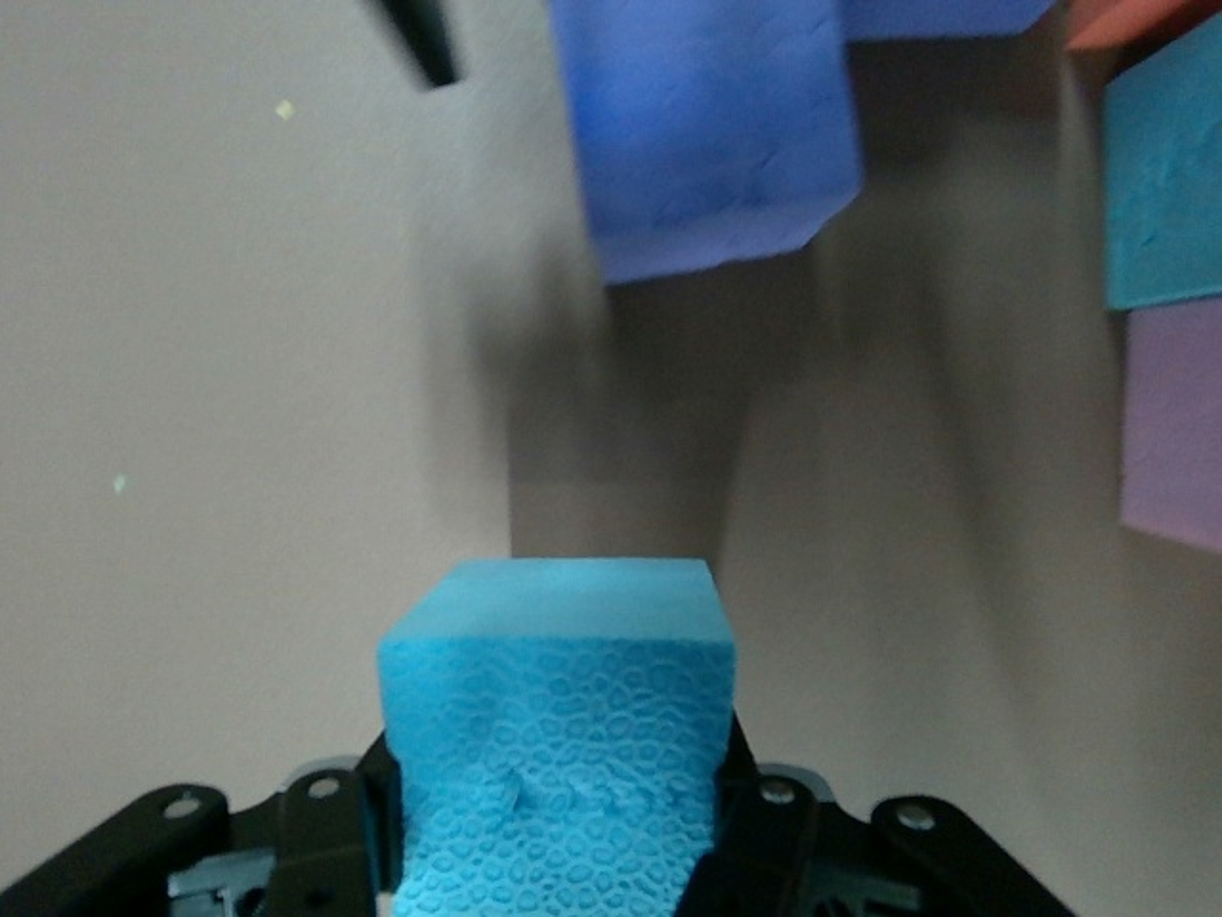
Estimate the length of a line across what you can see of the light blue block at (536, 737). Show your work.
Physical size ≈ 5.5 cm
Endpoints: (389, 738), (727, 736)
Size in the image = √((727 − 389)² + (738 − 736)²) = 338 px
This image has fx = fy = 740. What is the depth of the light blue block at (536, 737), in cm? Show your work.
Depth = focal length × physical size ÷ size in the image = 740 × 5.5 ÷ 338 = 12.0 cm
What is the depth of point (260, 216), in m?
0.21
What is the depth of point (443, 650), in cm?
11.7
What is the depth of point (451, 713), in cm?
11.9
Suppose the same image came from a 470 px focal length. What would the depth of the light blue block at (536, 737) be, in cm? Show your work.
Depth = focal length × physical size ÷ size in the image = 470 × 5.5 ÷ 338 = 7.6 cm
